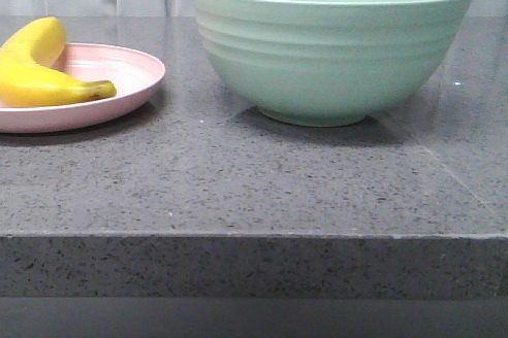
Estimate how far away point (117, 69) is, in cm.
49.3
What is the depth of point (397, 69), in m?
0.317
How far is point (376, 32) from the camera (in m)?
0.298
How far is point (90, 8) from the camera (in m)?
0.832
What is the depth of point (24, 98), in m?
0.350
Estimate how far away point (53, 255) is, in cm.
25.5
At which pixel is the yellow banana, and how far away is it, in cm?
(22, 73), 35.8 cm
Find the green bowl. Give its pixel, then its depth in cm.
(300, 48), 30.8 cm
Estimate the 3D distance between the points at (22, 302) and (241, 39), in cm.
20.8
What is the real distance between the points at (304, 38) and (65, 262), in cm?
18.7
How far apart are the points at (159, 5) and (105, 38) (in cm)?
10.5
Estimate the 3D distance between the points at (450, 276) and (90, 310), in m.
0.195
